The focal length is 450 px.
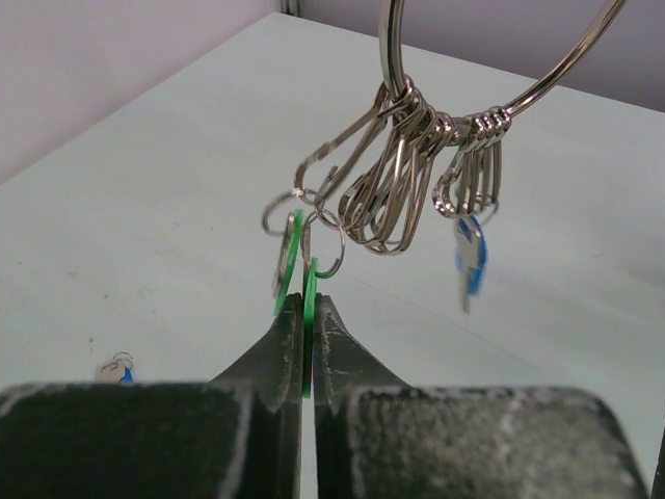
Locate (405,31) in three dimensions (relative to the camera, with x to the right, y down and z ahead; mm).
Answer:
(123, -369, 759)

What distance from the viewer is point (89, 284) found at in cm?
42.9

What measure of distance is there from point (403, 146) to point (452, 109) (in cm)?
53.1

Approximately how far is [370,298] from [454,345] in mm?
84

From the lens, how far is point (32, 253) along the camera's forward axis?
1.495ft

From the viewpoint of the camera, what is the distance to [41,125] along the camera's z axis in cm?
54.5

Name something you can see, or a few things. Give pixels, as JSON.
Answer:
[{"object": "blue-capped key", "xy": [470, 254]}, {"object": "ring", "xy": [115, 368]}, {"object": "keyring", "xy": [389, 52]}]

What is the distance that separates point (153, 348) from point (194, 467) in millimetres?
390

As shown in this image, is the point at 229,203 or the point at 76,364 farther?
the point at 229,203

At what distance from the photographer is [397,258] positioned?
0.443 m

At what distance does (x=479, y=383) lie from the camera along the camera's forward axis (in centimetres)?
36.2

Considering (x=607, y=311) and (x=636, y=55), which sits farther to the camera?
(x=636, y=55)

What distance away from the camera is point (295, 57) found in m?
0.697

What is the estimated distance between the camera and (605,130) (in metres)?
0.564

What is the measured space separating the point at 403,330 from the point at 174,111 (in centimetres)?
44.2

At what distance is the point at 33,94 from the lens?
523 millimetres

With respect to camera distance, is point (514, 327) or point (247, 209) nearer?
point (514, 327)

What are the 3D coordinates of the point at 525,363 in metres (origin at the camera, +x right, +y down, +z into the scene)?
(0.158, 0.094, 0.372)
